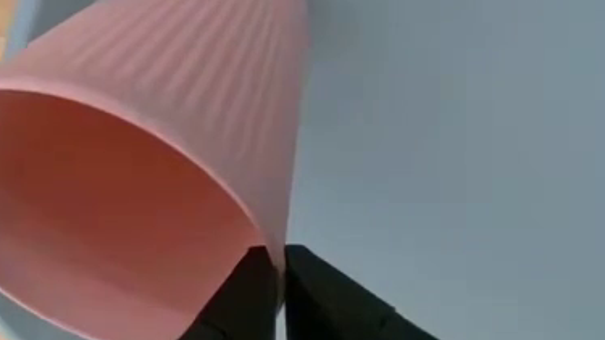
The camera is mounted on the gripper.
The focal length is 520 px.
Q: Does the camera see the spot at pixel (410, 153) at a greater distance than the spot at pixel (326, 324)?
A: yes
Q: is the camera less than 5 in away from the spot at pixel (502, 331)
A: no
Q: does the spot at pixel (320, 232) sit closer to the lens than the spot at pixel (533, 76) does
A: no
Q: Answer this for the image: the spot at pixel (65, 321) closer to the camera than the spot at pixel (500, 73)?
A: yes
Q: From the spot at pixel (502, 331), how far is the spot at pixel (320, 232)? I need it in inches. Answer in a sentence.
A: The spot at pixel (320, 232) lies at a distance from the spot at pixel (502, 331) of about 3.4 in.
